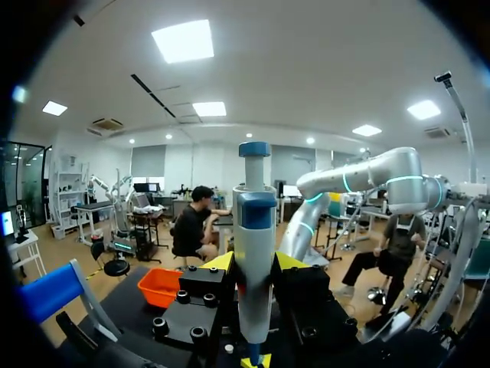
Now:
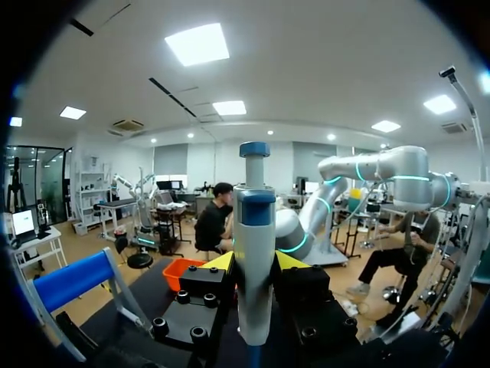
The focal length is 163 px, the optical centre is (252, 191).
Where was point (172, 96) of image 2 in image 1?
[153, 95]
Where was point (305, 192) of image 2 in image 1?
[283, 196]
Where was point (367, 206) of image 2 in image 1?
[347, 209]
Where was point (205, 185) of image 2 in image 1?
[182, 188]
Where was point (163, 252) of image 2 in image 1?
[140, 258]
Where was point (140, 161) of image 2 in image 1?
[118, 162]
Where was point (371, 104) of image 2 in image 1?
[354, 109]
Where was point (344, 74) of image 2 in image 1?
[328, 78]
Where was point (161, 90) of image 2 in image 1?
[142, 88]
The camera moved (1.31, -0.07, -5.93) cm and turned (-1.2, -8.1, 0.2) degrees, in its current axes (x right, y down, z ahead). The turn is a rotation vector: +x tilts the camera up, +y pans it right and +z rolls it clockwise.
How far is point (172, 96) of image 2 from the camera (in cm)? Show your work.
Same point in image 1: (153, 95)
Lens distortion: too large to triangulate
Estimated depth ≈ 219.8 cm
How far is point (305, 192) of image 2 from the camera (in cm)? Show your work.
Same point in image 1: (283, 196)
Lens distortion: small
With the camera's turn undone = (283, 196) rotated by (1.2, 8.1, -0.2) degrees = (308, 193)
Disparity in x = 308 - 305 = 3 px, too small to triangulate
Estimated depth ≈ 511.5 cm
